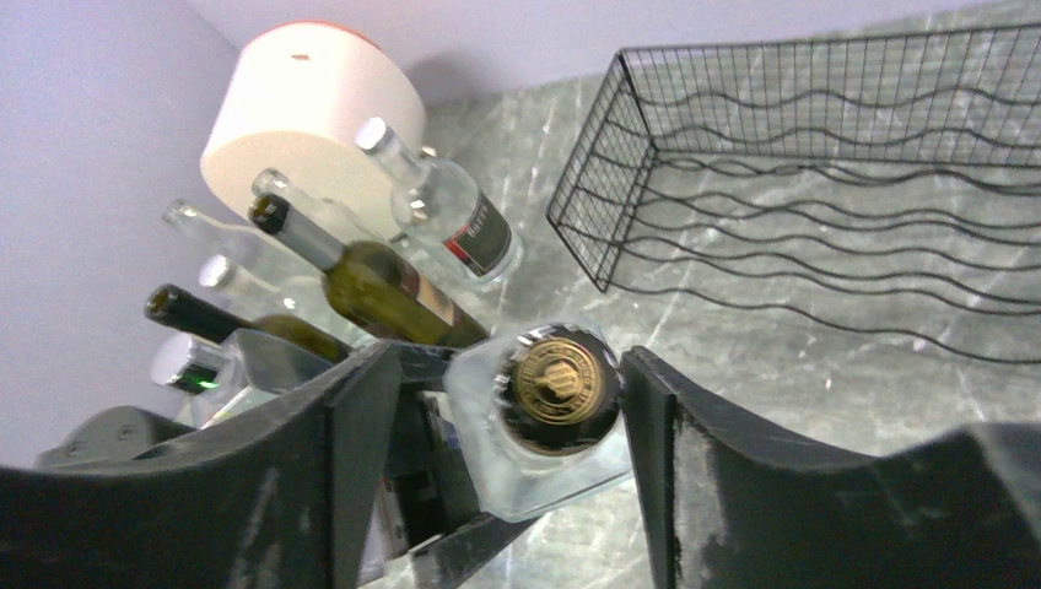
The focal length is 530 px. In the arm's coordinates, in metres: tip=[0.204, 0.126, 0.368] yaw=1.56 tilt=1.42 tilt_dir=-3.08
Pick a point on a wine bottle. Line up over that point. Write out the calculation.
Wine bottle: pixel (381, 293)
Going straight down, the gripper lands at: (514, 362)
Gap right in the picture ≈ -0.216 m
Gap up in the picture ≈ 0.170 m
Picture right, in the arm's axes = (cos(yaw), sin(yaw)) = (cos(1.56), sin(1.56)) = (0.011, 1.000)
Picture up, in the arm's axes = (-sin(yaw), cos(yaw)) = (-1.000, 0.011)
Move = gap right × picture right + gap up × picture up = -0.216 × (0.011, 1.000) + 0.170 × (-1.000, 0.011) = (-0.172, -0.214) m
Goal = tip + move = (0.204, 0.126) + (-0.172, -0.214) = (0.032, -0.088) m
Length of the move = √((-0.172)² + (-0.214)²) = 0.275 m
Already lined up (within 0.02 m)? 0.275 ≥ 0.02, so no
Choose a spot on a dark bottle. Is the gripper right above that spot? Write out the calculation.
Dark bottle: pixel (557, 381)
Going straight down, the gripper lands at: (514, 362)
Gap right in the picture ≈ 0.011 m
Gap up in the picture ≈ -0.006 m
Picture right, in the arm's axes = (cos(yaw), sin(yaw)) = (cos(1.56), sin(1.56)) = (0.011, 1.000)
Picture up, in the arm's axes = (-sin(yaw), cos(yaw)) = (-1.000, 0.011)
Move = gap right × picture right + gap up × picture up = 0.011 × (0.011, 1.000) + (-0.006) × (-1.000, 0.011) = (0.006, 0.011) m
Goal = tip + move = (0.204, 0.126) + (0.006, 0.011) = (0.210, 0.137) m
Length of the move = √(0.006² + 0.011²) = 0.013 m
Lined up (within 0.02 m)? 0.013 < 0.02, so yes
